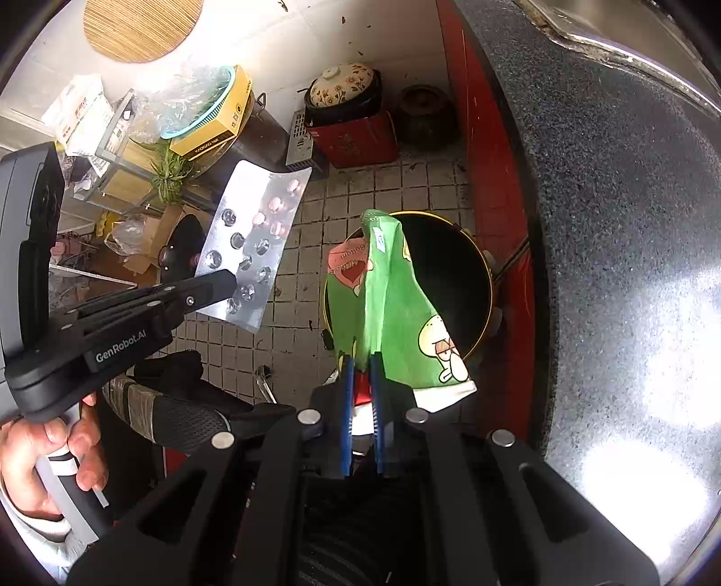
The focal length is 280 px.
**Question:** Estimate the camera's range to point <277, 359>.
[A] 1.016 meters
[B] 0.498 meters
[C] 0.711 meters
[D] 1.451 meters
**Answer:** A

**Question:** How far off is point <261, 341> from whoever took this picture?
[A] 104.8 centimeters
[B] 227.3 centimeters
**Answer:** A

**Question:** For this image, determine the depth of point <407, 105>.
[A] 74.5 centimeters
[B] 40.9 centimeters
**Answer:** A

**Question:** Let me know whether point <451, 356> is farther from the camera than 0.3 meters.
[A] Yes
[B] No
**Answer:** B

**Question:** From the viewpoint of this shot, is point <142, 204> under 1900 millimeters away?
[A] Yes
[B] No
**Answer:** A

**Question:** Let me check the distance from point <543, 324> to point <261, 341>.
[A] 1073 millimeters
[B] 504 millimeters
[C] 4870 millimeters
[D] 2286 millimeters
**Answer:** A

